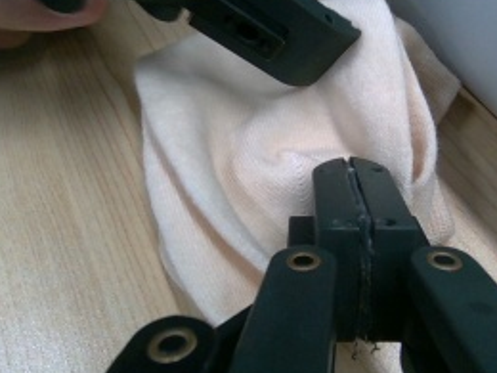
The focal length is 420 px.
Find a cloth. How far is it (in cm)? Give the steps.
Position in the image: (241, 131)
Opposite edges: (149, 196), (445, 112)
Size in pixels = √((445 - 149)² + (196 - 112)²) = 308 px
Real size ≈ 9.5 cm
Distance = focal length · real size / size in pixels = 420 · 9.5 / 308 = 13.0 cm
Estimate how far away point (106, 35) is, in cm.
16.9
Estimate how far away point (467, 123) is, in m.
0.136
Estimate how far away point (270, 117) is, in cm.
11.6
